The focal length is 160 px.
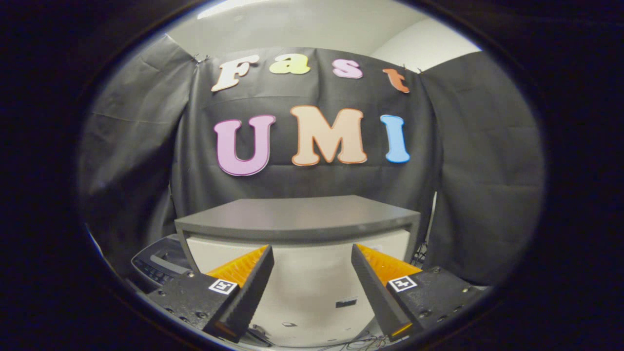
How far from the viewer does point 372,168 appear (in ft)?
2.293

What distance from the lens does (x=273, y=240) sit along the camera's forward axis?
17.9 centimetres

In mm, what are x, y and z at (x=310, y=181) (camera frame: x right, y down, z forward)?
(-24, -3, 662)

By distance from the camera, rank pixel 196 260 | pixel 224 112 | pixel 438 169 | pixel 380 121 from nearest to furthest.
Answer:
pixel 196 260 < pixel 224 112 < pixel 380 121 < pixel 438 169

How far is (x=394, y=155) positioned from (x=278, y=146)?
0.551 m

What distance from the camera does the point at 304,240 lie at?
0.596 feet

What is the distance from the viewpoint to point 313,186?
0.665m

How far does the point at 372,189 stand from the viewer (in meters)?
0.706

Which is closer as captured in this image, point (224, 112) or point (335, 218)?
point (335, 218)

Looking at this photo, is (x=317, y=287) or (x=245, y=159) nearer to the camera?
(x=317, y=287)

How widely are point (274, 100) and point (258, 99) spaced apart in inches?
3.05

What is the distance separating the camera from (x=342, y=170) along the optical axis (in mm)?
673

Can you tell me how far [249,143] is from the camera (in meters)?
0.633

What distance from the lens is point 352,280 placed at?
20.4 cm

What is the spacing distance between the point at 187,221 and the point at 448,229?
126.6cm

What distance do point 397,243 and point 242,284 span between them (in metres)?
0.224

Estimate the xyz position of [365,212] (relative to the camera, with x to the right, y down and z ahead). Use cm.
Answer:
(8.1, 5.8, 24.6)
